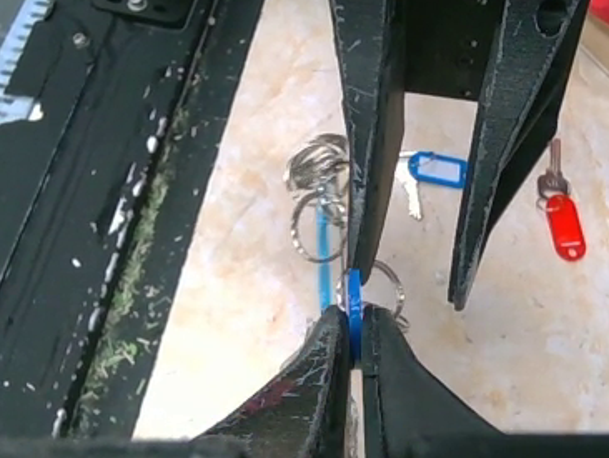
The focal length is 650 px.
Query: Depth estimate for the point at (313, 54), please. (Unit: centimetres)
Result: 49.5
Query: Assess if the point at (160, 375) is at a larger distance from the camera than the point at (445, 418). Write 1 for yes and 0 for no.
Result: 1
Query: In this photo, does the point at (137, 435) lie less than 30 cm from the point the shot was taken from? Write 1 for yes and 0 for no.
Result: 0
